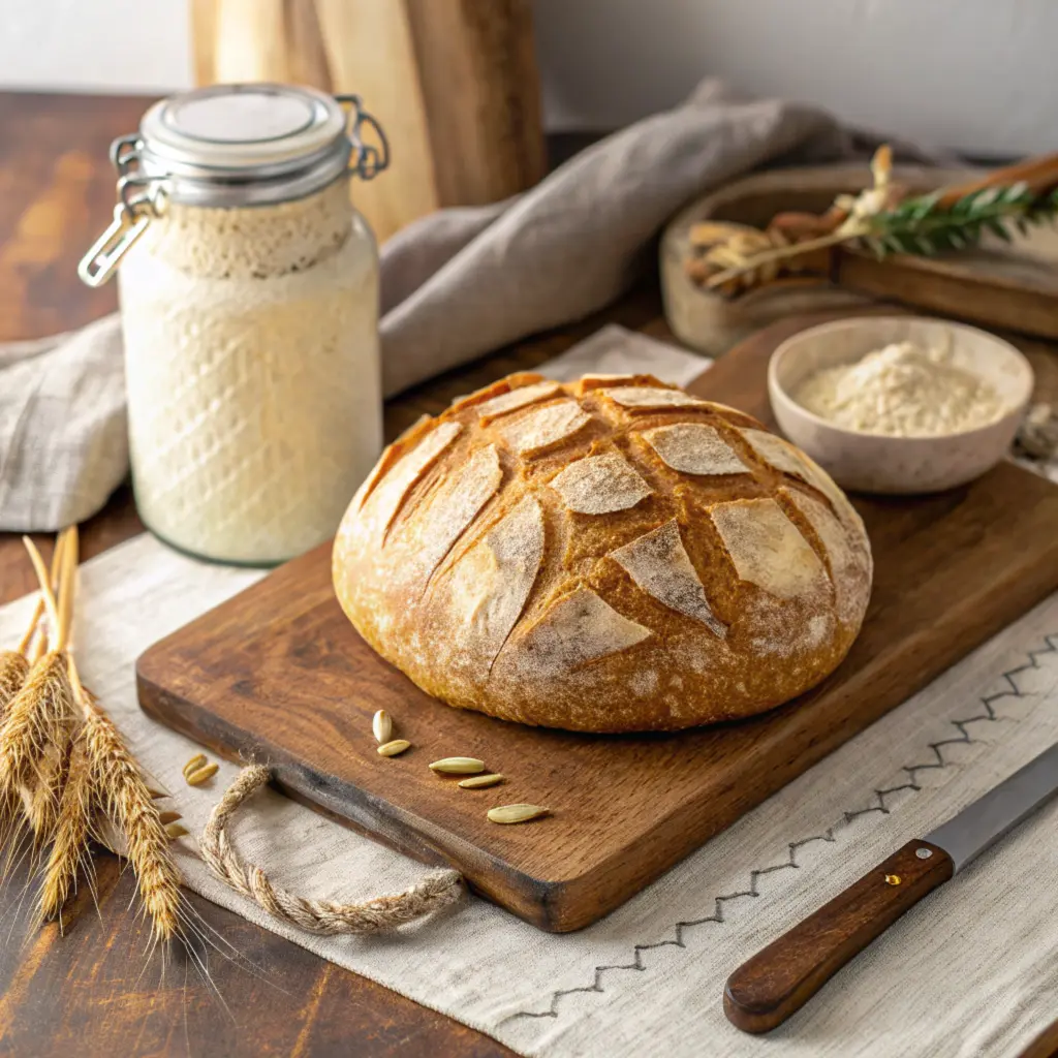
Estimate depth: the wire bail clasp on jar located at <126, 214>. Answer in a sentence. From the lens, the wire bail clasp on jar located at <126, 214> is about 99.5 centimeters away.
Estimate depth: the glass jar lid located at <231, 157>. Answer in a sentence. From the lens, the glass jar lid located at <231, 157> is about 96.8 centimeters away.
Estimate depth: the round sourdough loaf located at <604, 557>. Answer in a sentence. From the lens, the round sourdough loaf located at <604, 557> is about 91.9 centimeters away.
